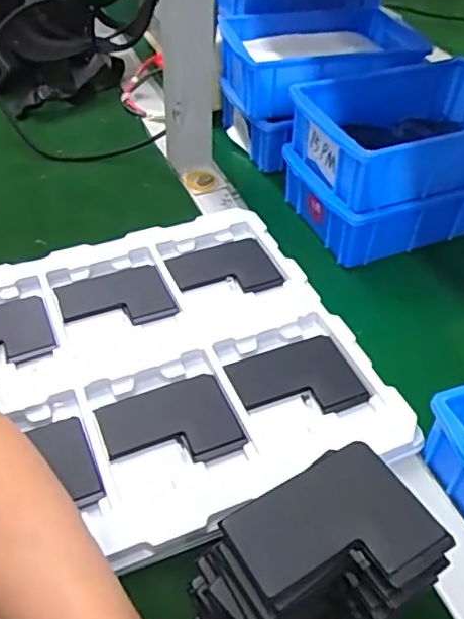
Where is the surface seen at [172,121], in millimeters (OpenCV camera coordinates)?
(-62, -196, 609)

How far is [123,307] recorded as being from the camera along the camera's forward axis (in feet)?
1.628

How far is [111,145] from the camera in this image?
2.260 ft

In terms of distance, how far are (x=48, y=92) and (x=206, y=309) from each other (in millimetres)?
412

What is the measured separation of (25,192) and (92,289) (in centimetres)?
17.9

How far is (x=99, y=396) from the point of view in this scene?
42.7 centimetres

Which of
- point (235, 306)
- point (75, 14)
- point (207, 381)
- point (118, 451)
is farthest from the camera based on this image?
point (75, 14)

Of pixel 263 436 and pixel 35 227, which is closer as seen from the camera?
pixel 263 436

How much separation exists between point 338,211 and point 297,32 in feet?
0.940

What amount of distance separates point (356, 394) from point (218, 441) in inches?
4.31

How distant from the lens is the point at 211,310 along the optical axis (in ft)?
1.627

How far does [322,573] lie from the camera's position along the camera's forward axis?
279 millimetres

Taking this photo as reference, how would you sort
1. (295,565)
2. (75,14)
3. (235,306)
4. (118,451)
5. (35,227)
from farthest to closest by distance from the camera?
(75,14)
(35,227)
(235,306)
(118,451)
(295,565)

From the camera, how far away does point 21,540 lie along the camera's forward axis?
0.282 metres

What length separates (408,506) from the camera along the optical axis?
30.1cm

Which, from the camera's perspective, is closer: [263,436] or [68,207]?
[263,436]

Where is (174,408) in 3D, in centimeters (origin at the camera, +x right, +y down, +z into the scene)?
(-4.2, 7.0, 42.5)

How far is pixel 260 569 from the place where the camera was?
0.276m

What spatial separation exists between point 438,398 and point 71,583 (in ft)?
0.787

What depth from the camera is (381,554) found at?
0.927ft

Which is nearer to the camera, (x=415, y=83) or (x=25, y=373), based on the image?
(x=25, y=373)

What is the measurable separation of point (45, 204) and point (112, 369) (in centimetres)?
24.5

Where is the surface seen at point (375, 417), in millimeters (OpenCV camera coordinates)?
(101, 76, 430)
